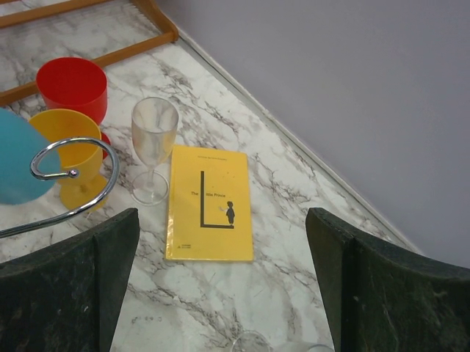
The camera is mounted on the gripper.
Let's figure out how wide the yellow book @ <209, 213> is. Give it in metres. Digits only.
0.15
